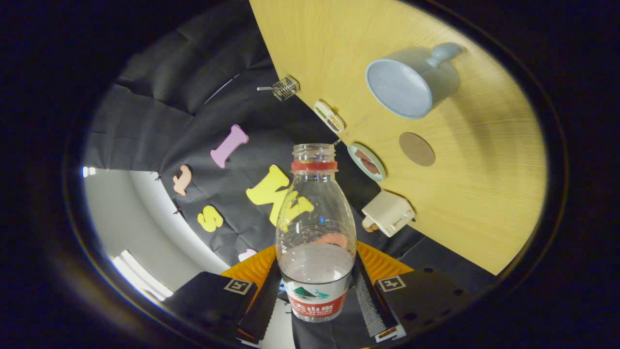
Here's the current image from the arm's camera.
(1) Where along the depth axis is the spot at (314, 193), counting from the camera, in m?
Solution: 0.096 m
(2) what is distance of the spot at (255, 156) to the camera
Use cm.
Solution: 84.5 cm
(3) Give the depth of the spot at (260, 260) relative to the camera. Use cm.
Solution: 9.9 cm
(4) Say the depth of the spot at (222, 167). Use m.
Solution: 0.873 m
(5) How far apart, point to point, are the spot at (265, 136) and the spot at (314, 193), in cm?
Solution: 82.8 cm
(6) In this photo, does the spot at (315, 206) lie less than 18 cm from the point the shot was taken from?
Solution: yes
